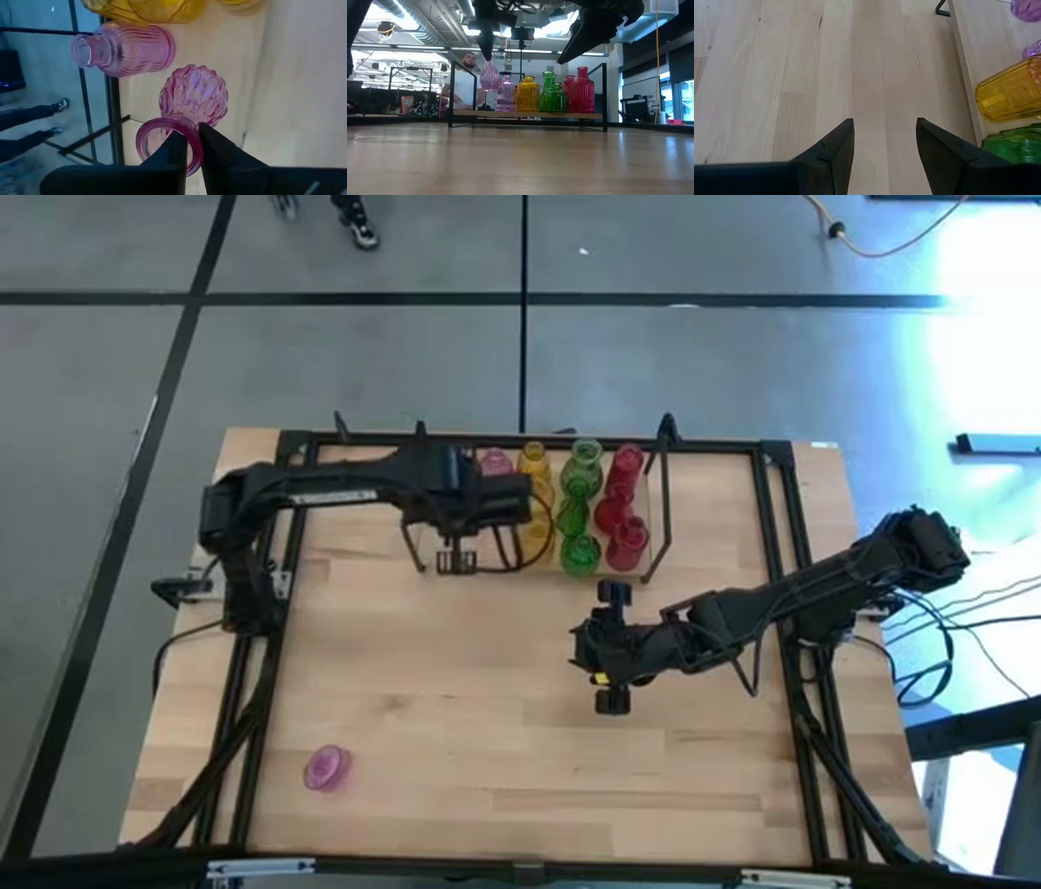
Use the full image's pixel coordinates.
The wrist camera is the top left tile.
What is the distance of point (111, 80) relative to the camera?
356 millimetres

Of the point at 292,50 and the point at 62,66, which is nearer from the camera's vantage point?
the point at 292,50

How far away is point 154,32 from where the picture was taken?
224mm

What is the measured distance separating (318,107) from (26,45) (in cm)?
267.5

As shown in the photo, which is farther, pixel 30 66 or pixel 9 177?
pixel 9 177

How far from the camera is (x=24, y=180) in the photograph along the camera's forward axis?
8.751 ft

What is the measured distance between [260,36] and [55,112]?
8.129 ft

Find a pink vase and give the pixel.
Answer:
(193,97)

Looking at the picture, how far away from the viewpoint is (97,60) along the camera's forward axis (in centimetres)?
16.5

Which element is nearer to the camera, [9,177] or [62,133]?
[62,133]

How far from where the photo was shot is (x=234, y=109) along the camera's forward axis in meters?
0.238

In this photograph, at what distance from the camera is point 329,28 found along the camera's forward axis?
0.208 m

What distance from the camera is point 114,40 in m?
0.174

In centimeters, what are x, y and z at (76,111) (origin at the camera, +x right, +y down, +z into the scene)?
(-109.9, 13.3, 193.9)

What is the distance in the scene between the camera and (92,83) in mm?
1697

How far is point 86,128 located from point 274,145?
2041 millimetres

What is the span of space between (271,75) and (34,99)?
2818 mm

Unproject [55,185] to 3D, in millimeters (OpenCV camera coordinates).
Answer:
(-25, 18, 36)
